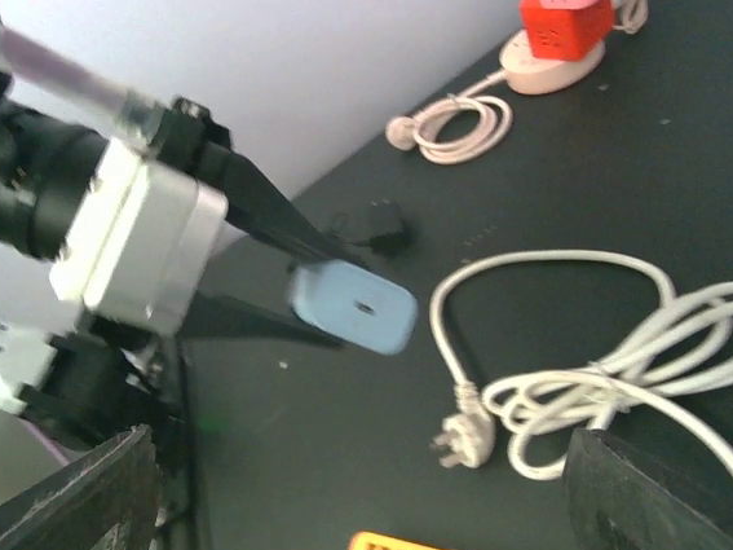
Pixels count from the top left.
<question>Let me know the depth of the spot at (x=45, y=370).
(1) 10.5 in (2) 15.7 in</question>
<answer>(2)</answer>
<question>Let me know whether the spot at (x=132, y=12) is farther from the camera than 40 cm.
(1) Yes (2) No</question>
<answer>(1)</answer>
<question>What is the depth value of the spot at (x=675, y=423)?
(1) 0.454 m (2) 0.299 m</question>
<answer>(2)</answer>
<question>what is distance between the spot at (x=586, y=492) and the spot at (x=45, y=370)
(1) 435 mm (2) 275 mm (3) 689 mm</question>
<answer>(1)</answer>
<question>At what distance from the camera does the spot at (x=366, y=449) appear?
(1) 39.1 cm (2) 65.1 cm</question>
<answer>(1)</answer>
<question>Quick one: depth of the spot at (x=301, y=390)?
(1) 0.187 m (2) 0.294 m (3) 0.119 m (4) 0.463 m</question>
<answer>(4)</answer>
